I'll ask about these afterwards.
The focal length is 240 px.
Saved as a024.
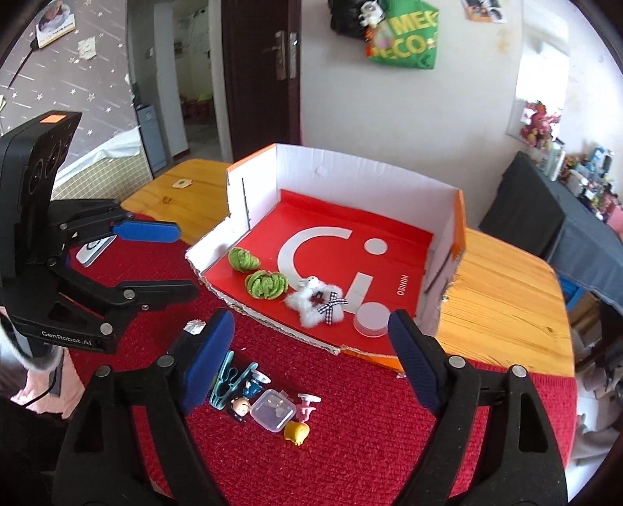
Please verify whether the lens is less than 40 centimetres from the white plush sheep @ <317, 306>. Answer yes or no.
yes
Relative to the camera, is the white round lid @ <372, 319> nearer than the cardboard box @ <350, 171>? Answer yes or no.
yes
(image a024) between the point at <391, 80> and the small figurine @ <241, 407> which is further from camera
the point at <391, 80>
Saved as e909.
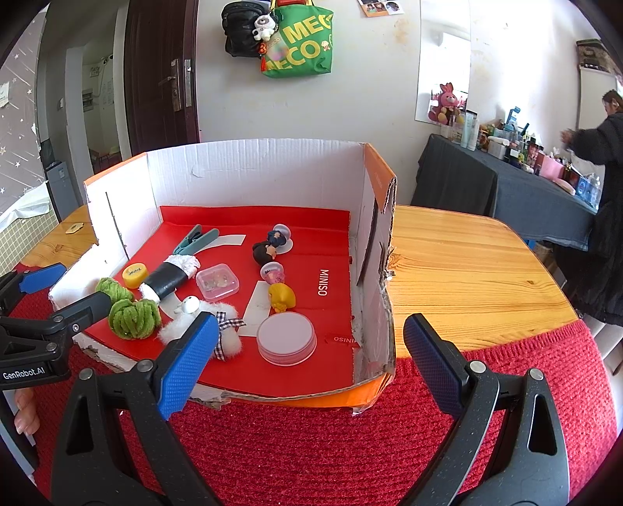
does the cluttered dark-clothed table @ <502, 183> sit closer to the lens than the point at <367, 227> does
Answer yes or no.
no
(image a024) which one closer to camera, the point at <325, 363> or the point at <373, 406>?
the point at <373, 406>
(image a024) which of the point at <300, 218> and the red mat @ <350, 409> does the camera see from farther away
the point at <300, 218>
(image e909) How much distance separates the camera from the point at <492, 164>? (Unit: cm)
59.6 centimetres
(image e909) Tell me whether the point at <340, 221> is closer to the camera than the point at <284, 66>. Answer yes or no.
yes
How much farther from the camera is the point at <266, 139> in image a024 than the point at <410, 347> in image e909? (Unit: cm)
118.3 centimetres
